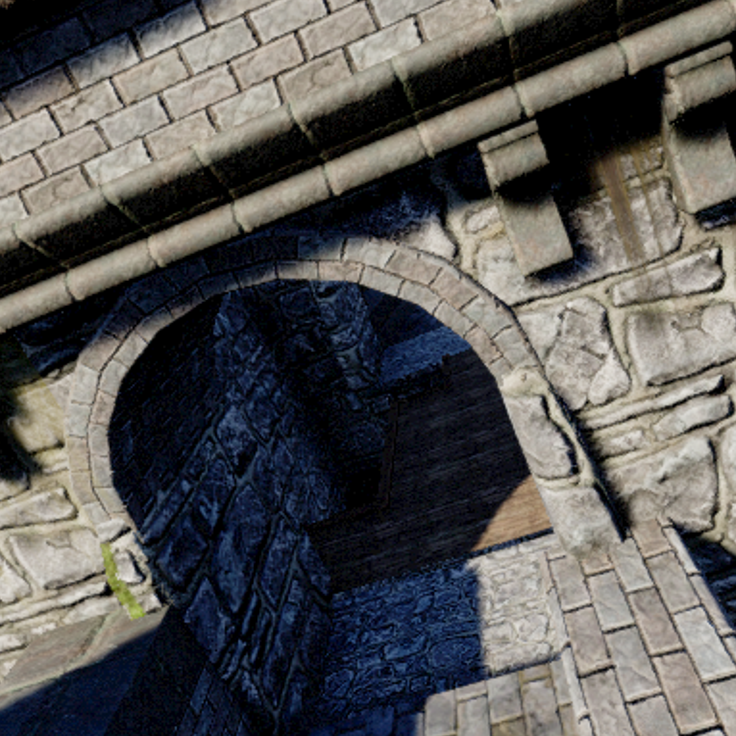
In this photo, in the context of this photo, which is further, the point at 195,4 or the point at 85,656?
the point at 85,656

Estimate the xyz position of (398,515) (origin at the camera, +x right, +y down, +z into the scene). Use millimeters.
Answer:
(452, 1956, 8410)

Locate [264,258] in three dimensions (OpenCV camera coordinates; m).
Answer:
(-0.61, -0.68, 3.75)

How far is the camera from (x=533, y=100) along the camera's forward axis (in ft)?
9.62

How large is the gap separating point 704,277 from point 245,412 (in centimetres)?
815

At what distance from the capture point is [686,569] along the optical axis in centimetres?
382

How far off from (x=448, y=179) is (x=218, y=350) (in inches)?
294

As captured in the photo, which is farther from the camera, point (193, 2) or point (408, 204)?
point (408, 204)

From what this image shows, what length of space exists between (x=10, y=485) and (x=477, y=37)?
4.31 meters

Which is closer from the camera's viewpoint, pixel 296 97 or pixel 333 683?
pixel 296 97

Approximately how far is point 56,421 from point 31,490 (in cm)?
63

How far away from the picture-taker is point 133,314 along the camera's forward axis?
157 inches

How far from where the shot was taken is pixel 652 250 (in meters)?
3.56

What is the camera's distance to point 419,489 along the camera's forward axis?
8.75 metres

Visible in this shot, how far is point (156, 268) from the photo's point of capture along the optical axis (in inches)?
138

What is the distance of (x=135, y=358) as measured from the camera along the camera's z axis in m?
4.11

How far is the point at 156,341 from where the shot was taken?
4219 mm

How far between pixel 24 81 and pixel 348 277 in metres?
1.91

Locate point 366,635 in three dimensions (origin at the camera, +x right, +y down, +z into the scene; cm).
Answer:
(2, 281, 677)

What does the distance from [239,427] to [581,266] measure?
4155 mm

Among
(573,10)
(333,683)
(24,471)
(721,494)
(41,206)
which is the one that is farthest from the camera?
(333,683)

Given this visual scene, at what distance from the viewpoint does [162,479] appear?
5125 millimetres

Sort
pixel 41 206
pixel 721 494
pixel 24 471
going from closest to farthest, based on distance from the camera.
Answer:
1. pixel 41 206
2. pixel 721 494
3. pixel 24 471
